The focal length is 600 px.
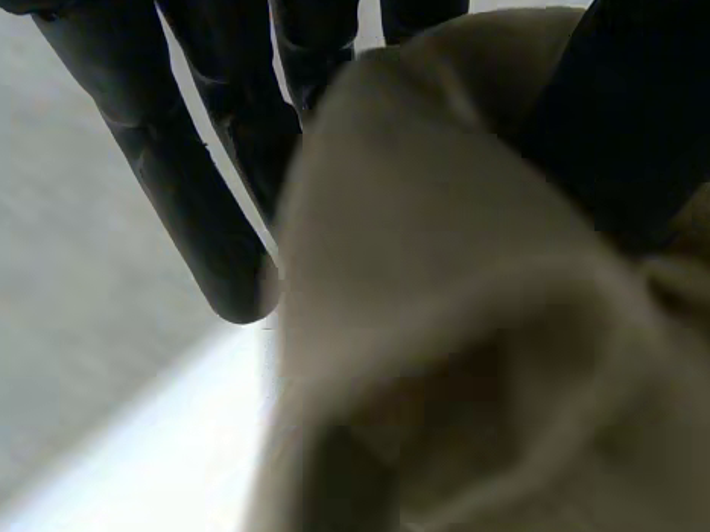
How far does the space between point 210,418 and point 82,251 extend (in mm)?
222

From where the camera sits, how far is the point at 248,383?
0.512m

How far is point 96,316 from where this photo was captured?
2.014 feet

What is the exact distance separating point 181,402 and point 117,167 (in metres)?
0.232

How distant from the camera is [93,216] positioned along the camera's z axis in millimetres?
598

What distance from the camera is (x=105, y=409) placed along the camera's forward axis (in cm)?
63.0

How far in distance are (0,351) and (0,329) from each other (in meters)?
0.023

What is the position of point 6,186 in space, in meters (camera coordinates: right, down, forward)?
(-0.318, -0.072, 0.576)

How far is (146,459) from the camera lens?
51.4 cm

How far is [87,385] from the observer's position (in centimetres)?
62.3

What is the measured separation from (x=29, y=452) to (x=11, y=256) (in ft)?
0.663

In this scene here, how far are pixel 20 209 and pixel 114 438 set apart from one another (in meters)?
0.233

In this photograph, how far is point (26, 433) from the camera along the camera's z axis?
2.020 ft

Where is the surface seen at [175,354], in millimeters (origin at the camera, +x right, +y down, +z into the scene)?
(-188, 95, 639)

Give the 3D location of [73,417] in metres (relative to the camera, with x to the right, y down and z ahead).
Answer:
(-0.288, 0.156, 0.625)

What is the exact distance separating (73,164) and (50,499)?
0.315 meters

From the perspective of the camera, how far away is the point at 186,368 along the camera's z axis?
614 millimetres

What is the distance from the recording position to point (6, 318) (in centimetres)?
59.4
